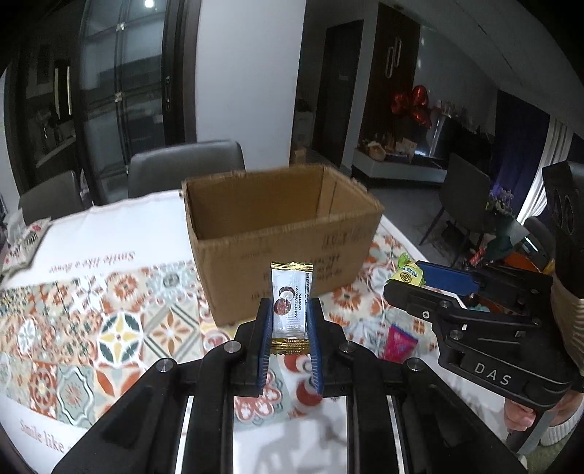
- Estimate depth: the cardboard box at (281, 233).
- About 21.7 cm.
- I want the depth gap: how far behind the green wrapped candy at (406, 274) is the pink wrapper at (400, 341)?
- About 11.5 cm.
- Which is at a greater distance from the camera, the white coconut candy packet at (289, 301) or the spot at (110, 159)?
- The spot at (110, 159).
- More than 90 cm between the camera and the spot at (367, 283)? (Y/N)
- N.
